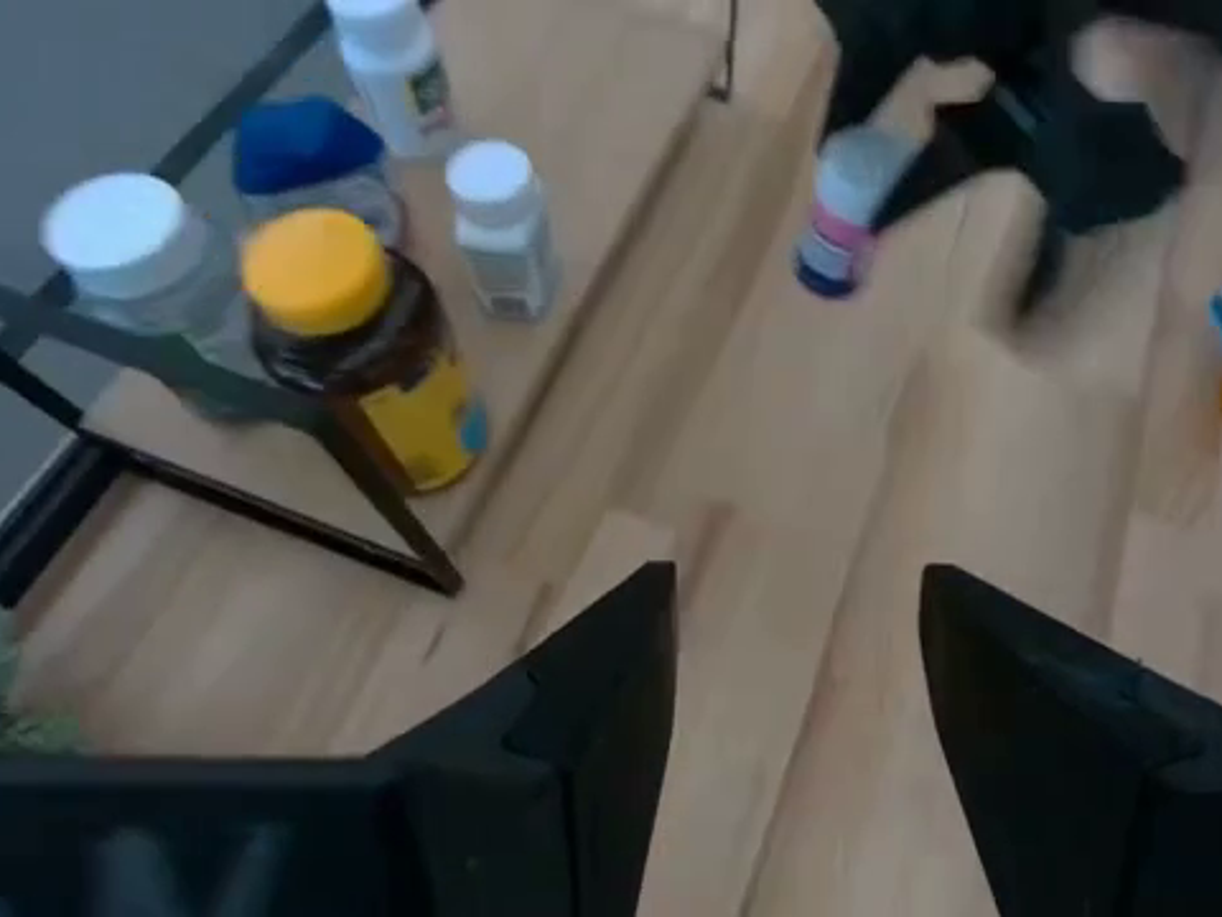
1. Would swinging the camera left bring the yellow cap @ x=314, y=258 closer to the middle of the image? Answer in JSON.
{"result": "yes"}
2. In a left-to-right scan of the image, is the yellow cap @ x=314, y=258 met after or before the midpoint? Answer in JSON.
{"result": "before"}
